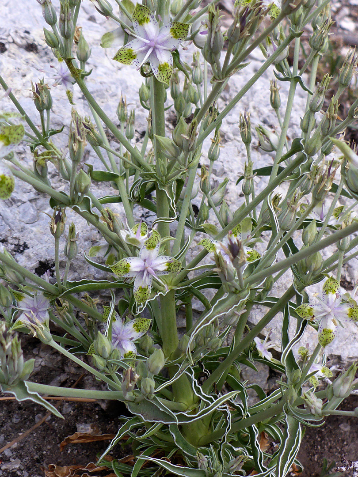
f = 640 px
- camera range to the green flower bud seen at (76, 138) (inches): 9.7
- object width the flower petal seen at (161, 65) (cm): 0.9
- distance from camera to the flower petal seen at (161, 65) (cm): 26.4
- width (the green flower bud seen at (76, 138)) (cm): 0.7
